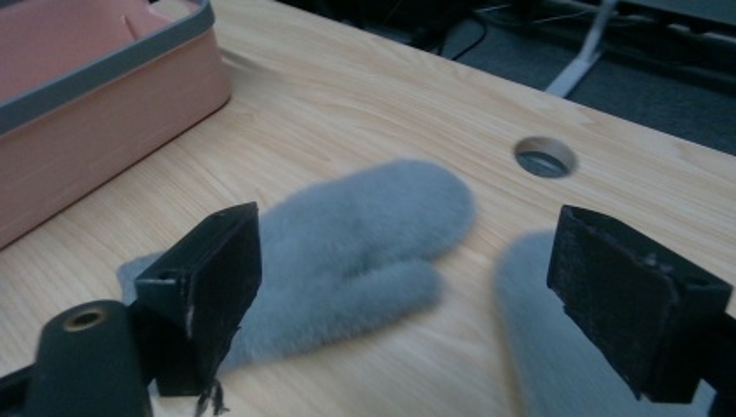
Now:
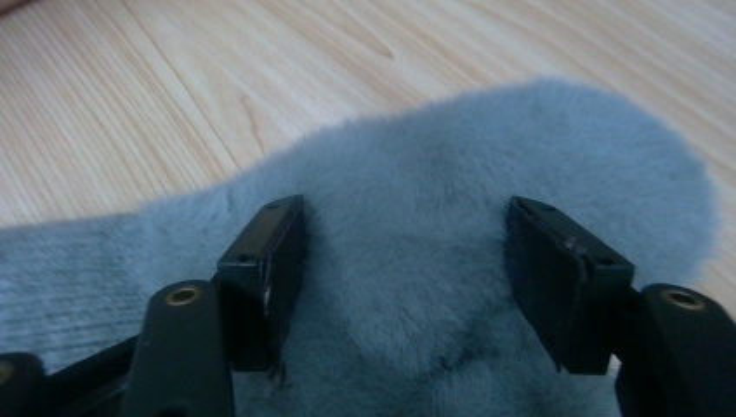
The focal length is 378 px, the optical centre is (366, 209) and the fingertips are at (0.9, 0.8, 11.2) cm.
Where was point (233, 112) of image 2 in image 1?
[252, 197]
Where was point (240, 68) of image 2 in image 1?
[254, 176]
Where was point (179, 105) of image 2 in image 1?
[225, 197]
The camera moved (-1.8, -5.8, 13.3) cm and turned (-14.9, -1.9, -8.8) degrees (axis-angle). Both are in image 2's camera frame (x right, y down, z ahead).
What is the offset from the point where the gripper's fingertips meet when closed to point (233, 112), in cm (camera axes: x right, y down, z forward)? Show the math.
In image 1: (252, 197)
Lens distortion: small
Without the rotation = (252, 197) rotated by (14.9, 1.9, 8.8) degrees = (271, 79)
Parallax in x = 271 - 233 = 38 px
Pixels from centre = 271 - 366 = -95 px
Depth = (focal length * move right - pixels from centre * move ahead) / parallax = (378 * (-1.8) - (-95) * 13.3) / 38 = (-680.4 - (-1263.5)) / 38 = 583.1 / 38 = 15.3 cm
Right of the camera = (x - centre x) * depth / focal length = (233 - 366) * 15.3 / 378 = -5.4 cm
Down from the camera = (y - centre y) * depth / focal length = (112 - 209) * 15.3 / 378 = -3.9 cm
Offset = (right, down, depth) - fingertips = (-5.4, -3.9, 15.3) - (0.9, 0.8, 11.2) = (-6.3, -4.7, 4.1) cm
Between the fingers? no
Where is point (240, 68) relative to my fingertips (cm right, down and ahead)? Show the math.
In image 1: (254, 176)
Lens distortion: small
Without the rotation = (254, 176) rotated by (14.9, 1.9, 8.8) degrees = (275, 56)
Parallax in x = 275 - 240 = 35 px
Pixels from centre = 275 - 366 = -91 px
Depth = (focal length * move right - pixels from centre * move ahead) / parallax = (378 * (-1.8) - (-91) * 13.3) / 35 = (-680.4 - (-1210.3)) / 35 = 529.9 / 35 = 15.1 cm
Right of the camera = (x - centre x) * depth / focal length = (240 - 366) * 15.1 / 378 = -5.0 cm
Down from the camera = (y - centre y) * depth / focal length = (68 - 209) * 15.1 / 378 = -5.6 cm
Offset = (right, down, depth) - fingertips = (-5.0, -5.6, 15.1) - (0.9, 0.8, 11.2) = (-5.9, -6.4, 3.9) cm
Between the fingers? no
